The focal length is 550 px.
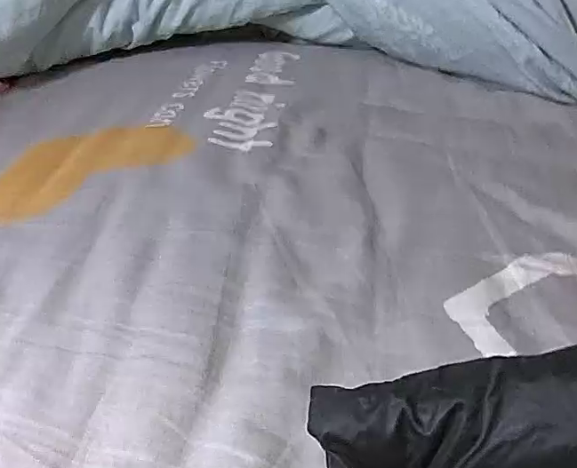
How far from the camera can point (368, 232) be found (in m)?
0.24

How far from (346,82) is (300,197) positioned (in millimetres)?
191

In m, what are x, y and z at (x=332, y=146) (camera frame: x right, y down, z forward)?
(0.025, -0.052, 0.318)

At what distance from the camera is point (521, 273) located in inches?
8.64

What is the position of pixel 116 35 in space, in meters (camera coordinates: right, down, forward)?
(-0.157, -0.194, 0.476)

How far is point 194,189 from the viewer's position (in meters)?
0.27

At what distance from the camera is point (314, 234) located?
23.6 cm

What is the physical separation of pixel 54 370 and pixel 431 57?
1.291 feet

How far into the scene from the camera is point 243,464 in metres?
0.14

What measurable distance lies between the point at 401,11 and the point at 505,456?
398 mm

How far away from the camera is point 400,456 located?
11.4 centimetres

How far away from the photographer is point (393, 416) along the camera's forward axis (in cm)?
11.5

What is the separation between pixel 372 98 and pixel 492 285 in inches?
8.55

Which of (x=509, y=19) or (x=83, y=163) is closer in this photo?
(x=83, y=163)

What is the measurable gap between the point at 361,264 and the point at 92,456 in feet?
0.42

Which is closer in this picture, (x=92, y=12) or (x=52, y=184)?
(x=52, y=184)

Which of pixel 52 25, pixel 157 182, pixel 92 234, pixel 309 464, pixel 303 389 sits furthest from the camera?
pixel 52 25

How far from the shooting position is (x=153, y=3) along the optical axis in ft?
1.51

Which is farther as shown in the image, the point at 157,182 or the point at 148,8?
the point at 148,8

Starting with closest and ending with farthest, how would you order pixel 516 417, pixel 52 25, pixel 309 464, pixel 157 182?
pixel 516 417 → pixel 309 464 → pixel 157 182 → pixel 52 25

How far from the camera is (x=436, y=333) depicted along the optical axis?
0.18 meters

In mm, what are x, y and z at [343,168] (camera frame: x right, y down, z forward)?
(30, -36, 293)
